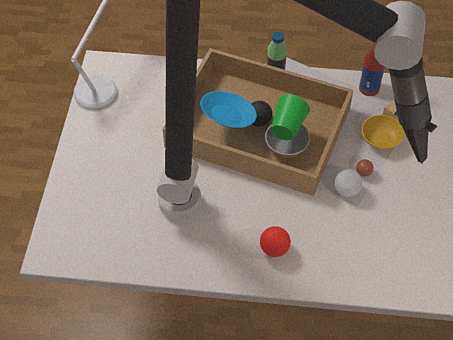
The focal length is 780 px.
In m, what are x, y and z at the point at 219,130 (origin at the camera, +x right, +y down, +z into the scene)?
(-0.019, -0.101, 2.001)

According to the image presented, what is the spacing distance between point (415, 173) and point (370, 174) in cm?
11.7

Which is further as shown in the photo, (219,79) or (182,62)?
(219,79)

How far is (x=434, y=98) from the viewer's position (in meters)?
2.06

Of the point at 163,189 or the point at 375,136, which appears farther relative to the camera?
the point at 375,136

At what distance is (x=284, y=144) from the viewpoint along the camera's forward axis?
77.52 inches

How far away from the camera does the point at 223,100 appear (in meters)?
1.98

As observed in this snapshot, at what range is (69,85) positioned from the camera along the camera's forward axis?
312.1cm

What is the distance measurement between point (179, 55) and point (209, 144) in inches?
19.43

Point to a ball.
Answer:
[348, 183]

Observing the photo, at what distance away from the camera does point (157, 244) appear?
180.7cm

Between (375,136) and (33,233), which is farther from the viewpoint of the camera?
(375,136)

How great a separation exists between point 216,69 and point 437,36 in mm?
1503

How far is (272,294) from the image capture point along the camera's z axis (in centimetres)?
172.9

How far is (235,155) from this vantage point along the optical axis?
1879 millimetres

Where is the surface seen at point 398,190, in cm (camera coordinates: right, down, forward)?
(42.0, 5.1, 189.1)

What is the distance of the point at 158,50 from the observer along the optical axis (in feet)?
10.61

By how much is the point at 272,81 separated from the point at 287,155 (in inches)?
10.22
